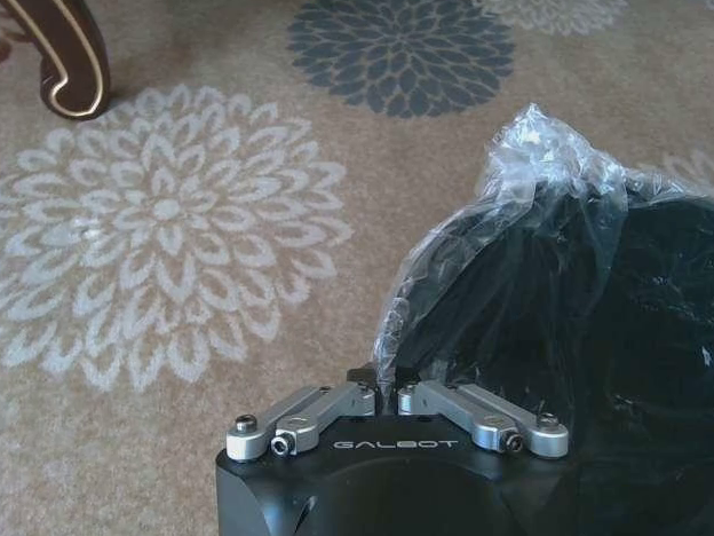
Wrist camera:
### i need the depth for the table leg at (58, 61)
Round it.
around 22 inches

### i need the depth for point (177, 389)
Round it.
around 18 inches

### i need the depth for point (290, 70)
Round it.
around 27 inches

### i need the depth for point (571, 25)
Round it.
around 31 inches

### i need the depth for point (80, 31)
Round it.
around 21 inches

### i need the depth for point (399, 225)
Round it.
around 22 inches

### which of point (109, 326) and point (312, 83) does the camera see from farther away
point (312, 83)

